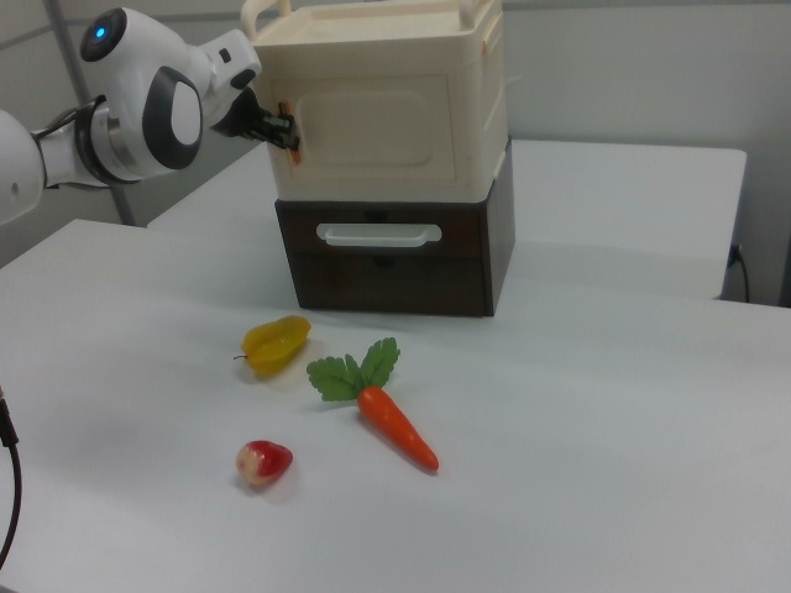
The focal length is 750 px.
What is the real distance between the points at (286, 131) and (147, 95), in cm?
23.7
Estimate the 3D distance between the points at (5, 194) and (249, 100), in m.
0.416
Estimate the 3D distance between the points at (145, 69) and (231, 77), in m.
0.123
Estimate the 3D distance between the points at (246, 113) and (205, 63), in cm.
9.5
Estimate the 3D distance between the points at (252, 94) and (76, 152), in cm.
25.1
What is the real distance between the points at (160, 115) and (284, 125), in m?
0.232
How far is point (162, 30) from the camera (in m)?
0.861
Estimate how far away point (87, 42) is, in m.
0.834
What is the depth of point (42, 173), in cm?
68.5
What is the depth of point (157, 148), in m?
0.836
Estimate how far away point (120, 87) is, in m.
0.824
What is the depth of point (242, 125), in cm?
100.5
